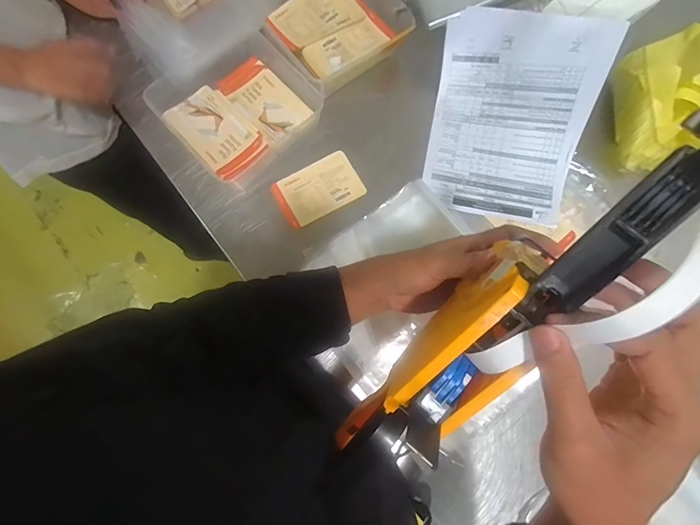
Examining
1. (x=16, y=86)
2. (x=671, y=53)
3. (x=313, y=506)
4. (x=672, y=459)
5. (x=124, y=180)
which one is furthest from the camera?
(x=124, y=180)

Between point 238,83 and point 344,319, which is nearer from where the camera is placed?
point 344,319

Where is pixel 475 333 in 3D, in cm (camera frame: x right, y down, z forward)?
(7.6, 4.3, 22.6)

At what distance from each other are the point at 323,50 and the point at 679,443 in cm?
63.1

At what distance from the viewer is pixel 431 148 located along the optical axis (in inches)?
23.49

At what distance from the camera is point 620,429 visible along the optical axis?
0.189 meters

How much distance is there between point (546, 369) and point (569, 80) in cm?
50.4

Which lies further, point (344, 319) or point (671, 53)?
point (671, 53)

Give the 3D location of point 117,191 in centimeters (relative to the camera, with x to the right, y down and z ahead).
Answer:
(-52.0, -16.0, 83.8)

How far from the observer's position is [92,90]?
608 mm

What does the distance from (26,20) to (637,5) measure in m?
0.960

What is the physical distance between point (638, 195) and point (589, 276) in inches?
1.85

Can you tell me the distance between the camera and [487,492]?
499mm

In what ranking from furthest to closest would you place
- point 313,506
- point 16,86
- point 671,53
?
point 16,86 → point 671,53 → point 313,506

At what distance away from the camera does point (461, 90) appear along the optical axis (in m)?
0.595

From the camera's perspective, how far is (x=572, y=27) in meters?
0.499

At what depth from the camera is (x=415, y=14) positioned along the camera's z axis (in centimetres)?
59.8

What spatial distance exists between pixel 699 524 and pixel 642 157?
492 millimetres

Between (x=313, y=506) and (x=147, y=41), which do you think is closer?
(x=313, y=506)

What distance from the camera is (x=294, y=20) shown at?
2.024ft

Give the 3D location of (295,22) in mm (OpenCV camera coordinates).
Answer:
(-89, -394, 616)

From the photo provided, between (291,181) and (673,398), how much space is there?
1.684 feet

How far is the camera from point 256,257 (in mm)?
567
